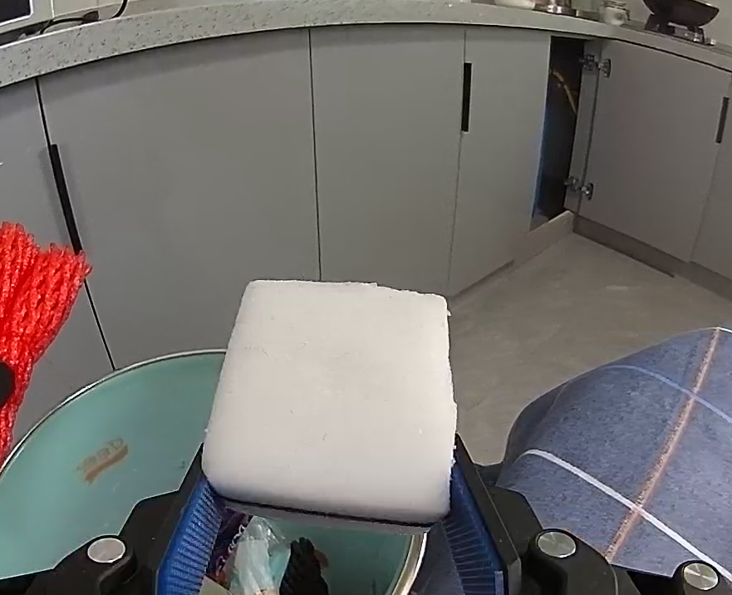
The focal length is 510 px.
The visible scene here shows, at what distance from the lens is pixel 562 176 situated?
68.44 inches

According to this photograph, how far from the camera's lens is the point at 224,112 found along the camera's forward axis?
63.8 cm

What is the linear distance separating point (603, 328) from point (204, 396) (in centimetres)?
127.1

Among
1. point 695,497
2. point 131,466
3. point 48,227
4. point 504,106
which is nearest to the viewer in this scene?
point 695,497

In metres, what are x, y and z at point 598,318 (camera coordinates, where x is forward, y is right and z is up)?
(1.366, 0.669, -0.054)

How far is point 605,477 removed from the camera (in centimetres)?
20.0

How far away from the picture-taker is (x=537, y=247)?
1.63 m

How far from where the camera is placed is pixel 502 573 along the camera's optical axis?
6.9cm

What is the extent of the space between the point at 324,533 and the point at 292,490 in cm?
26.9

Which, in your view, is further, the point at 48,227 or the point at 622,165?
the point at 622,165

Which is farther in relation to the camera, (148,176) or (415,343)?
(148,176)

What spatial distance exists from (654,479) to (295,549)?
252 mm

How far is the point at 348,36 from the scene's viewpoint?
2.380 feet

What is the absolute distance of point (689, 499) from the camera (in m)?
0.19

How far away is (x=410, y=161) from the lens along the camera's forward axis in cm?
95.8

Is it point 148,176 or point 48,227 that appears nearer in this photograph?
point 48,227

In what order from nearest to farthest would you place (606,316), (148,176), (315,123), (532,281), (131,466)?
1. (131,466)
2. (148,176)
3. (315,123)
4. (606,316)
5. (532,281)

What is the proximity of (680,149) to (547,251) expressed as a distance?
1.948ft

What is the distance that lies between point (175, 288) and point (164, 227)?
98 mm

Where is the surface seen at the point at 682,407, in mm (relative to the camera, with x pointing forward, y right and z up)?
(234, 172, -56)

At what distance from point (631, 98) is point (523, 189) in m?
0.58

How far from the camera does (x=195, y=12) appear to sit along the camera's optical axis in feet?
1.72

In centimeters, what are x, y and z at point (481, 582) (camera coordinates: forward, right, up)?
(7.5, 2.0, -4.7)
